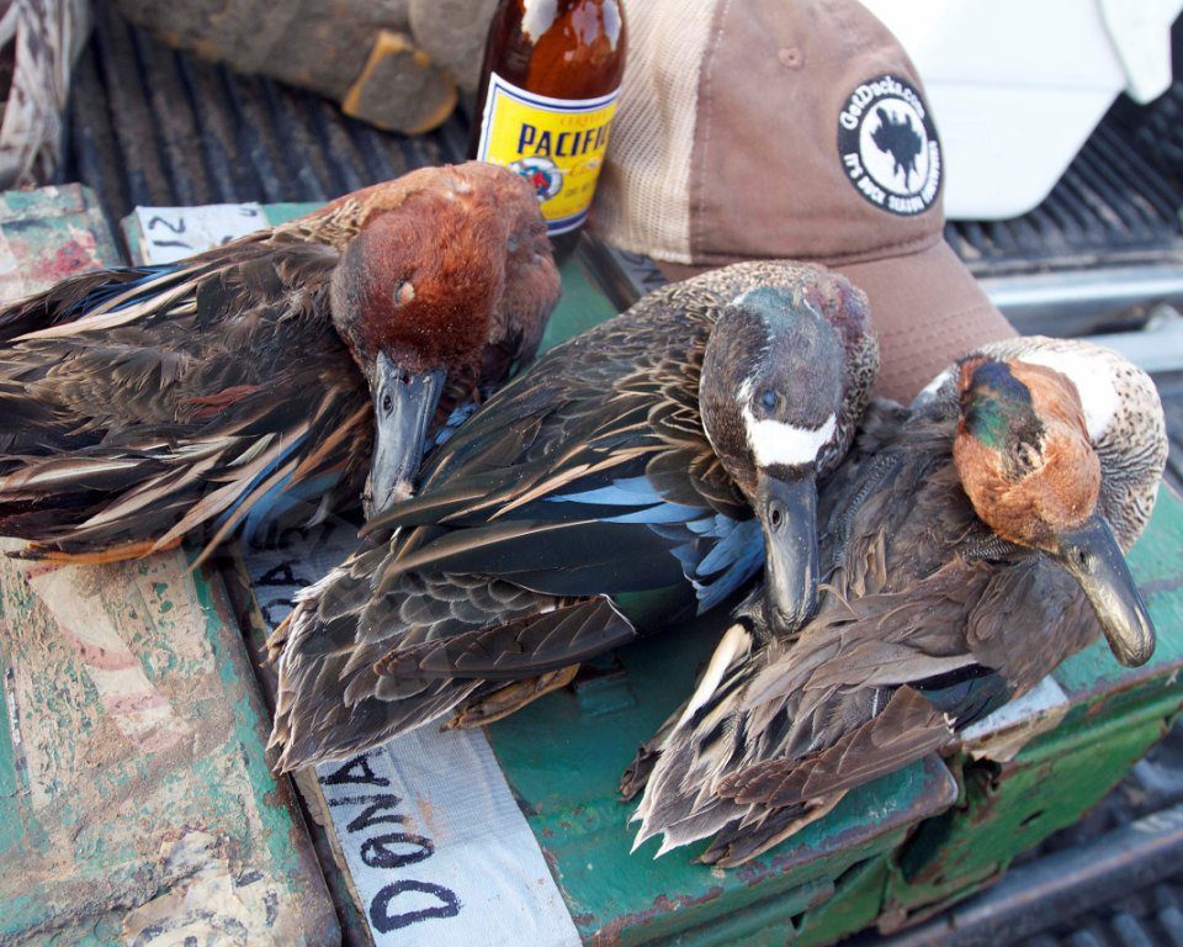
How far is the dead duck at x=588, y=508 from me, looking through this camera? Estimated at 0.464m.
